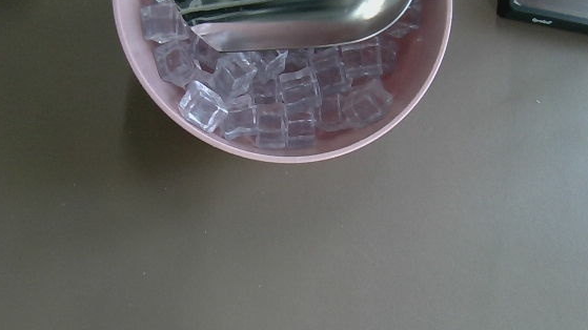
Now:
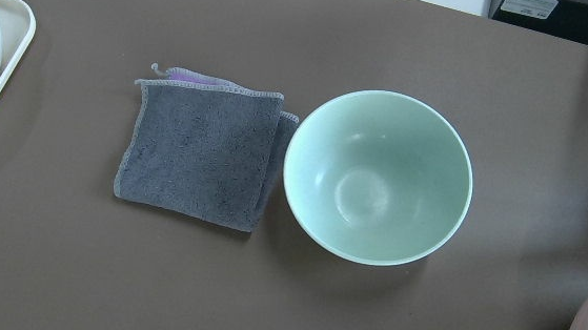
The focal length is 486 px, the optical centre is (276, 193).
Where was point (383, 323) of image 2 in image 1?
[14, 28]
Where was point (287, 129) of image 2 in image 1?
out of view
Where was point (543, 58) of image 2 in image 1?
out of view
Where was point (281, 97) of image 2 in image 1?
out of view
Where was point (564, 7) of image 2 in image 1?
out of view
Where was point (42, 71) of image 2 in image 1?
out of view
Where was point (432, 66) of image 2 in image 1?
out of view
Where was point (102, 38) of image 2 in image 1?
out of view
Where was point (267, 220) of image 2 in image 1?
out of view
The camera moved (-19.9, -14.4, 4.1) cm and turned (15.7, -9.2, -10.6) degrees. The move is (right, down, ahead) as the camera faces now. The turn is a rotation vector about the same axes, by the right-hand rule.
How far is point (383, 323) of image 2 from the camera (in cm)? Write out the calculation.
Same point in image 1: (14, 28)
Lens distortion: small
Without the rotation = (14, 28) rotated by (-15.7, 9.2, 10.6) degrees = (138, 140)
Disparity in x = 138 - 383 = -245 px
Pixels from centre = 138 - 276 = -138 px
Depth = (focal length * move right - pixels from centre * move ahead) / disparity = (486 * (-19.9) - (-138) * 4.1) / (-245) = (-9671.4 - (-565.8)) / (-245) = -9105.6 / (-245) = 37.2 cm
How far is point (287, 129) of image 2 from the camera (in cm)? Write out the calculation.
Same point in image 1: out of view, so can't triangulate
Estimated depth ≈ 41.8 cm
